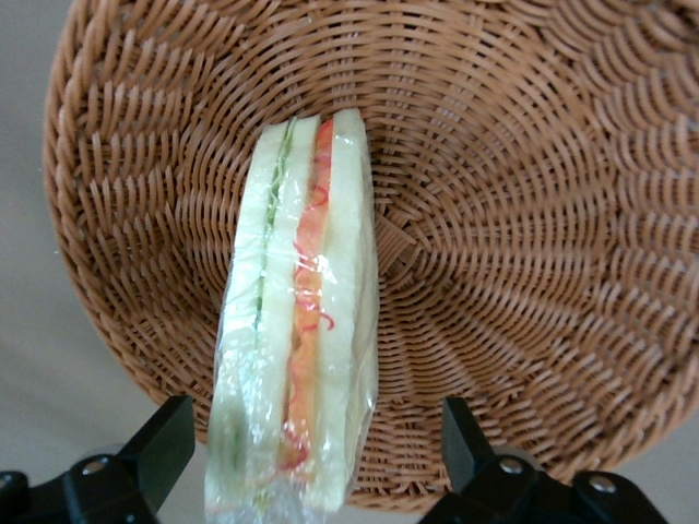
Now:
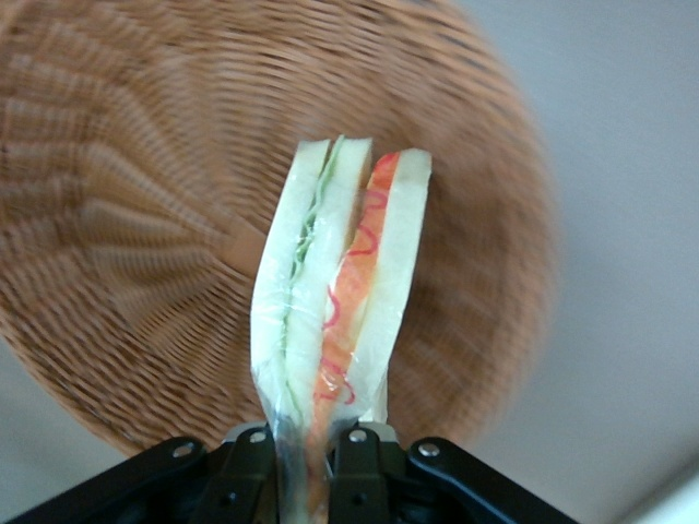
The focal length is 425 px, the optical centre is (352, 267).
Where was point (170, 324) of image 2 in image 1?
hidden
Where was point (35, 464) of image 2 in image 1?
hidden
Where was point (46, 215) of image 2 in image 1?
[143, 212]
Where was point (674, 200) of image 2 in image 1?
out of view
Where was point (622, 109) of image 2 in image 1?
out of view
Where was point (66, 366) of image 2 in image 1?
[169, 373]
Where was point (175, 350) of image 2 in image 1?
hidden
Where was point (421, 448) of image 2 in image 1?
on the gripper
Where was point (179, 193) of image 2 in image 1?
hidden
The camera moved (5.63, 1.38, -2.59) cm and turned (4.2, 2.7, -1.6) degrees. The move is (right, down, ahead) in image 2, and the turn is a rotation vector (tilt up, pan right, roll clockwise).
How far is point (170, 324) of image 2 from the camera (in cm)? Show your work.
Same point in image 1: hidden, so can't triangulate
Depth by eye: about 27.0 cm
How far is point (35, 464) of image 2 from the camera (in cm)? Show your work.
Same point in image 1: hidden, so can't triangulate
Depth by eye: about 34.8 cm
